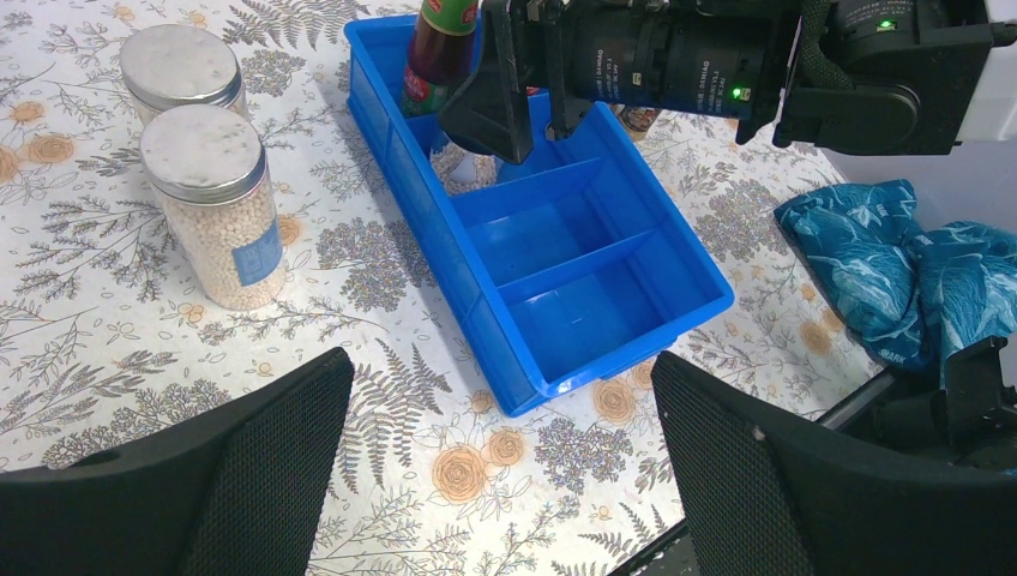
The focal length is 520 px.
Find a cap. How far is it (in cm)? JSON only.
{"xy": [203, 150], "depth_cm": 26.2}
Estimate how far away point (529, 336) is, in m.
0.438
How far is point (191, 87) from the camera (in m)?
0.276
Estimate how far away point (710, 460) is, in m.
0.108
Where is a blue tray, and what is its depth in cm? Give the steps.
Position in the image: (577, 273)
Opposite edges: (414, 233), (621, 129)
Apparent span = sqrt((621 - 414)^2 + (233 - 129)^2) = 232 px
Real span: about 20.4 cm
Distance = focal length * real span / apparent span = 520 * 20.4 / 232 = 45.7 cm
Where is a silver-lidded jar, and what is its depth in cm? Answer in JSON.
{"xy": [178, 63], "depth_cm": 28.0}
